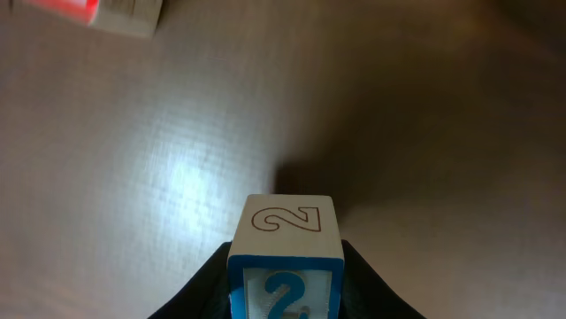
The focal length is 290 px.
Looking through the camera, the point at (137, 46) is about 10.5 cm away.
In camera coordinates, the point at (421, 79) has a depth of 9.7 cm.
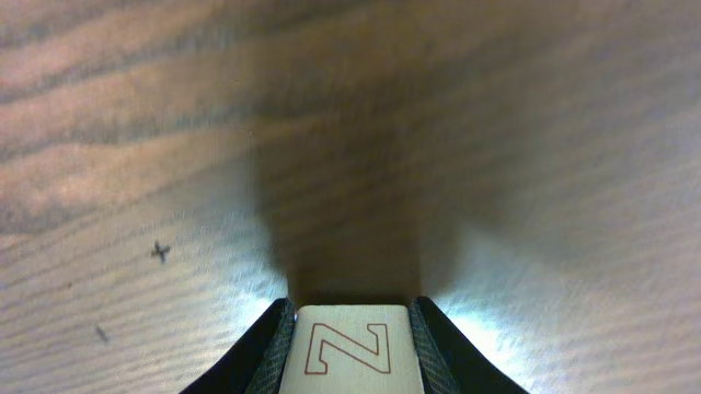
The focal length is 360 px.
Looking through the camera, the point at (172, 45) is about 8.5 cm away.
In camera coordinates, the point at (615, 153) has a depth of 8.3 cm.
